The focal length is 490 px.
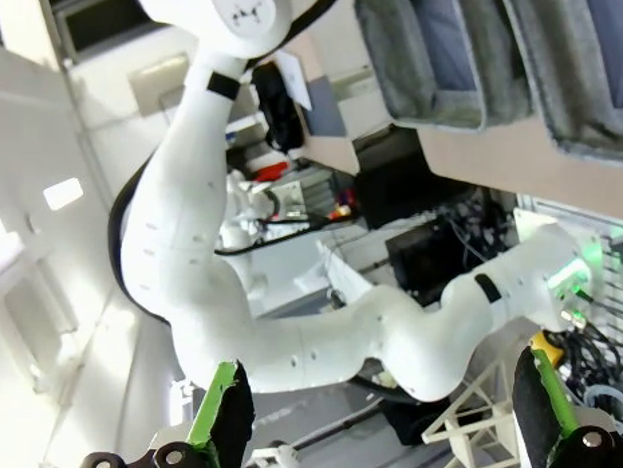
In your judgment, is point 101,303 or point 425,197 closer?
point 425,197

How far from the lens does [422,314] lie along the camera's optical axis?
0.74 m

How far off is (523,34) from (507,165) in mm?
281

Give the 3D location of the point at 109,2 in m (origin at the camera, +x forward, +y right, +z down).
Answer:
(5.324, -2.560, -2.876)

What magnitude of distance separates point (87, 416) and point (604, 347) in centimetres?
285.1

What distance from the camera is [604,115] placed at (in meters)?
0.42

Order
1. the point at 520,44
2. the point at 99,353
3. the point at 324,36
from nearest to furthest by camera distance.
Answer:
1. the point at 520,44
2. the point at 324,36
3. the point at 99,353

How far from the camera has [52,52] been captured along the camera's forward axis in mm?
5033

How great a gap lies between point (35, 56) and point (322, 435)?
17.014ft

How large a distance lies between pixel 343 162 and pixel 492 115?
1465mm

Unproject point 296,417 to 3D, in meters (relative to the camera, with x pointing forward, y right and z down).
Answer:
(4.250, -0.147, 1.659)

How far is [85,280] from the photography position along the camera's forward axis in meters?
3.79

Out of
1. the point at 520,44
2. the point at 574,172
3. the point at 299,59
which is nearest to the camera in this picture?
the point at 520,44

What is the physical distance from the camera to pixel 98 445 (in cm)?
260.5

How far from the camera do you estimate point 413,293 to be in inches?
117.48

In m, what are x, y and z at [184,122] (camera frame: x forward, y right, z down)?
(0.525, -0.142, -0.123)

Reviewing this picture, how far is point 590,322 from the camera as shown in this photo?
75.8 centimetres

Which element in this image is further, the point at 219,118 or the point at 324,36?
the point at 324,36

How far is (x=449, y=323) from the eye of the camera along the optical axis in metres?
0.72

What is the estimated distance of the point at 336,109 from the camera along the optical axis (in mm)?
1827

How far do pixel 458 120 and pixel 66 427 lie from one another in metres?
2.63

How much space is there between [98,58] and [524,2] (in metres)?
6.17

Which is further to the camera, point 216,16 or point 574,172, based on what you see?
point 574,172
